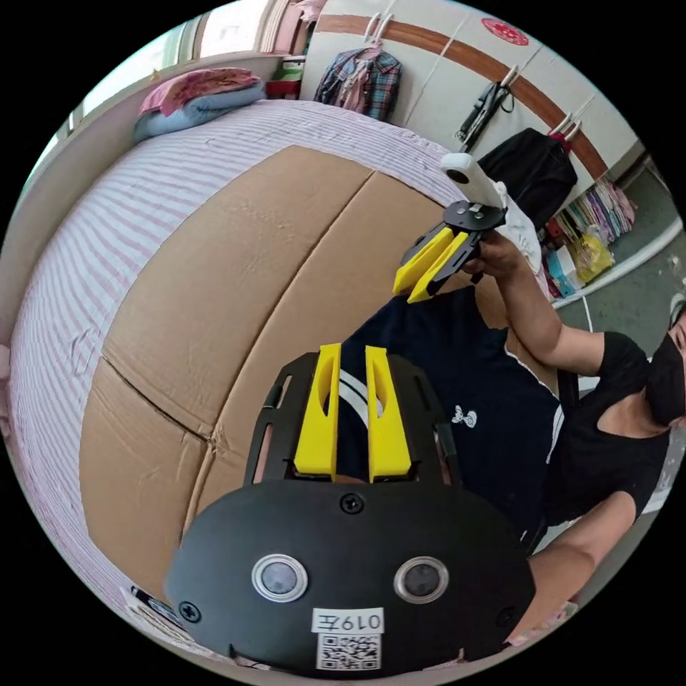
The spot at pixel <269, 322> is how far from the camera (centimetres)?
31.1
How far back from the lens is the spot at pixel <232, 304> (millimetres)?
301
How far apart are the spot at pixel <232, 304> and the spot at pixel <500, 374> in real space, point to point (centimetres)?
56.3
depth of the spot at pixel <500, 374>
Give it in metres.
0.375
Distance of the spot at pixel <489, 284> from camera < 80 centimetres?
yep
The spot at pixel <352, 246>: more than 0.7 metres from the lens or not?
nope
